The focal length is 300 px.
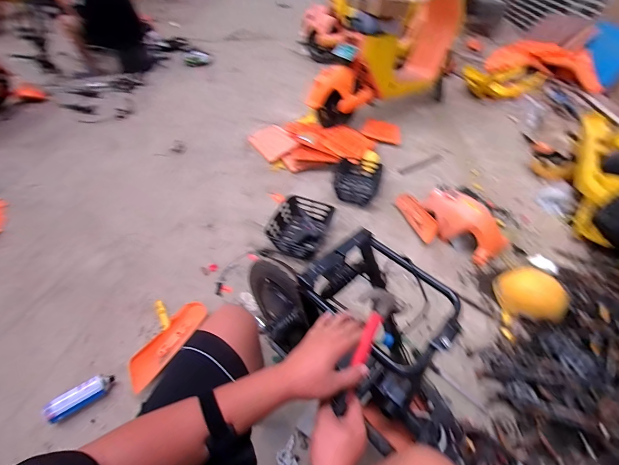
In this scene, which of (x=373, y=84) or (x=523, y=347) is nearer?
(x=523, y=347)

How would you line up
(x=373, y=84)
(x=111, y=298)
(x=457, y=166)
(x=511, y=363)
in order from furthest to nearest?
1. (x=373, y=84)
2. (x=457, y=166)
3. (x=111, y=298)
4. (x=511, y=363)

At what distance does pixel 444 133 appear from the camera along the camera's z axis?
2.462 meters

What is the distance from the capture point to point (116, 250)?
4.706ft

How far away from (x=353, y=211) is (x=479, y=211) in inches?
25.86

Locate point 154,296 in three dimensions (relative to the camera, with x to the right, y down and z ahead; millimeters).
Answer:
(-668, 276, 1284)

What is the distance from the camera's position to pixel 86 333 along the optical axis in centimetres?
114.0

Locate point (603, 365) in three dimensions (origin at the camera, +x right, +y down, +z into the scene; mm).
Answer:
(1032, 464, 1044)

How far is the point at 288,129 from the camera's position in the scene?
226.0 cm

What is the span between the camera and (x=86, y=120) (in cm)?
206.5

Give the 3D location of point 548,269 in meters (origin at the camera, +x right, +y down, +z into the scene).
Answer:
(1.228, 0.191, 1.533)

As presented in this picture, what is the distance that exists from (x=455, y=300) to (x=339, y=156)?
160.8cm

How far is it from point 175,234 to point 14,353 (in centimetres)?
72.2

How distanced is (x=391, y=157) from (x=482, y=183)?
25.91 inches

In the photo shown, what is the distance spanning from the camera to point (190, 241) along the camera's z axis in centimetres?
149.6

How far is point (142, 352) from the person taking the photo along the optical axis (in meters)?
1.061

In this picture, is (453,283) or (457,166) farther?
(457,166)

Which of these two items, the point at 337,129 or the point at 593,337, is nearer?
the point at 593,337

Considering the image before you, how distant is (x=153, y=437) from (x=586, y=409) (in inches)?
52.09

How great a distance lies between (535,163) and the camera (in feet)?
6.786

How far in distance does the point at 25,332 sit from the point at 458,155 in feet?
8.715

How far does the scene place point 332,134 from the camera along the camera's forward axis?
2.271m

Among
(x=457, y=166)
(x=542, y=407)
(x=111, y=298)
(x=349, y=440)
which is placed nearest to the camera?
(x=349, y=440)
